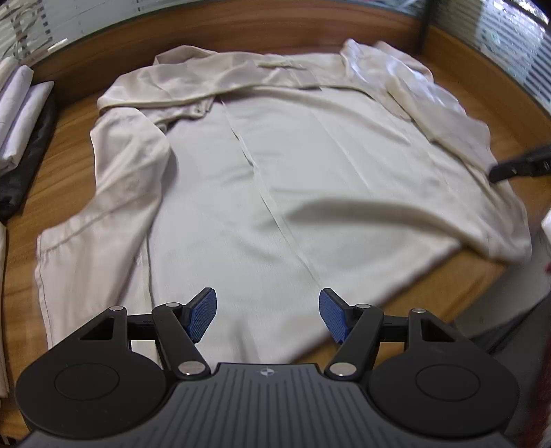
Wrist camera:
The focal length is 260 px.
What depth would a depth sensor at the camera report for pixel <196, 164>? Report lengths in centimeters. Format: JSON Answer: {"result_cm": 30.5}
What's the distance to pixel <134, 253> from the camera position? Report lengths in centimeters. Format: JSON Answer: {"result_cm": 23.7}
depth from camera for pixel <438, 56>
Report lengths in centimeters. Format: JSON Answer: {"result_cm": 54.4}
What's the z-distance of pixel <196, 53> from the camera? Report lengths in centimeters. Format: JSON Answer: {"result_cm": 42.0}
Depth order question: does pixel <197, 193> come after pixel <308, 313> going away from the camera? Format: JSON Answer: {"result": true}
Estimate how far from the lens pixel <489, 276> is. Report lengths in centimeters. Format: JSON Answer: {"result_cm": 24.2}
